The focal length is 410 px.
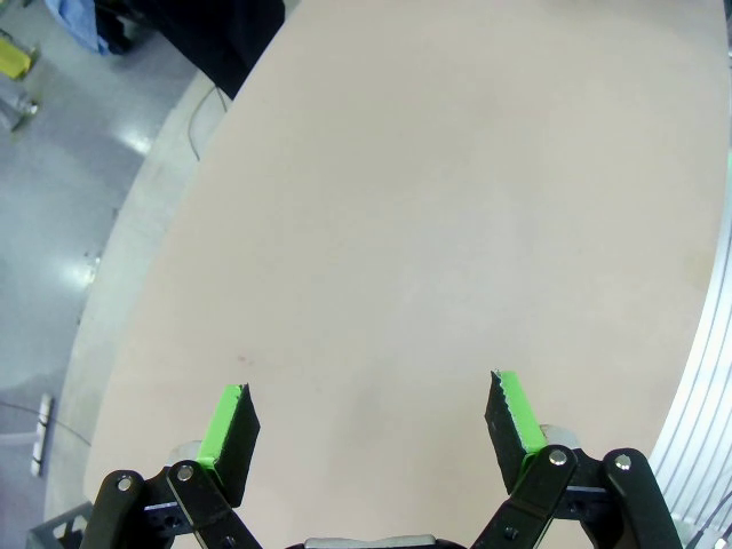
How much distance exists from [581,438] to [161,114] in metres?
1.968

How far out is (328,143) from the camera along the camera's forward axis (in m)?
0.449

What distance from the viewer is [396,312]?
15.86 inches

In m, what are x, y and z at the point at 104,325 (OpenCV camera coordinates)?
(-1.119, 0.192, 1.529)

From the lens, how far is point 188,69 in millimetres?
1664

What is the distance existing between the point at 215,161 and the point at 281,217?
12.7 cm

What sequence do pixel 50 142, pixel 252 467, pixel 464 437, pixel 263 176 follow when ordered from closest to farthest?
pixel 464 437
pixel 252 467
pixel 263 176
pixel 50 142

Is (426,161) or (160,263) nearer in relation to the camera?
(426,161)

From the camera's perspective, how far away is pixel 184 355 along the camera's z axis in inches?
17.47

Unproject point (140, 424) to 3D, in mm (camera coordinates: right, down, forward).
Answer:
(-281, 180, 443)

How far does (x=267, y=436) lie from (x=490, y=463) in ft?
0.751

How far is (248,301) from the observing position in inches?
17.22

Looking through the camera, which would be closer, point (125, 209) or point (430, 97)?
point (430, 97)

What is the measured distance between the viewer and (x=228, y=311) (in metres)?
0.440

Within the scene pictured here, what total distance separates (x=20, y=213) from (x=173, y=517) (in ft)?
8.819

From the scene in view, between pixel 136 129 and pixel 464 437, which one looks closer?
pixel 464 437

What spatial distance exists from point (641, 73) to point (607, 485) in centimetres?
51.2

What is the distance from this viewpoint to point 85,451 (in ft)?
4.784

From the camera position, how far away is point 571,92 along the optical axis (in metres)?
0.401

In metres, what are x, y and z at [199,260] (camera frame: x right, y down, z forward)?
(-0.194, -0.024, 0.460)

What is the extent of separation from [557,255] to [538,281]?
3.4 cm

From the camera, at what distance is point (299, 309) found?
42.4 centimetres

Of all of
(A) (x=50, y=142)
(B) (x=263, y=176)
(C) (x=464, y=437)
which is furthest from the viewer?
(A) (x=50, y=142)
